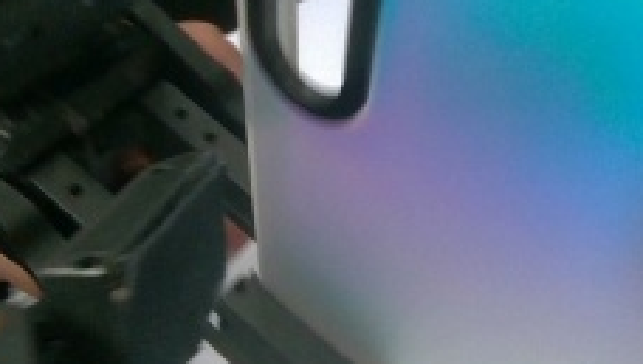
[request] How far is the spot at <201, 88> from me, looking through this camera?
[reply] 16.7 cm
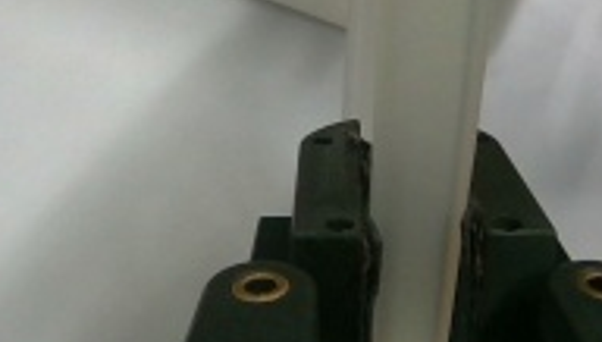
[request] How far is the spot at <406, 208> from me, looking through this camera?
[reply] 7.6 cm
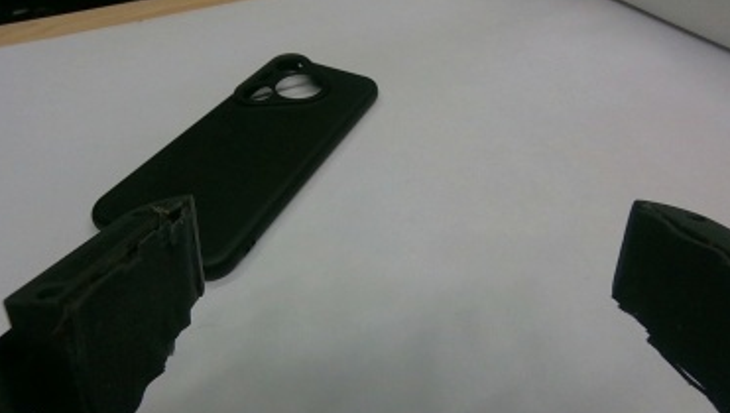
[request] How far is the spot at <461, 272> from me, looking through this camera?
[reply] 18.6 cm
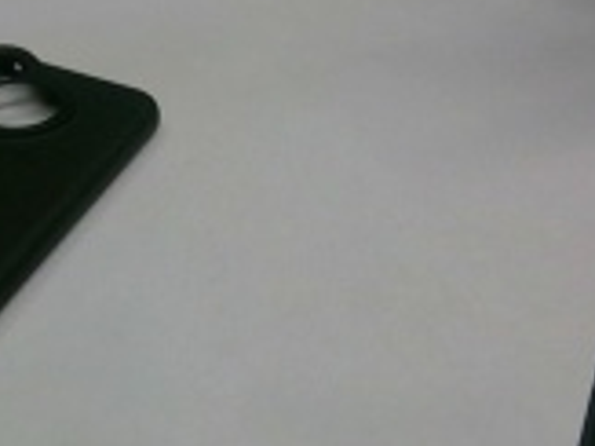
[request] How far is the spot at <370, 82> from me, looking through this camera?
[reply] 32.8 cm
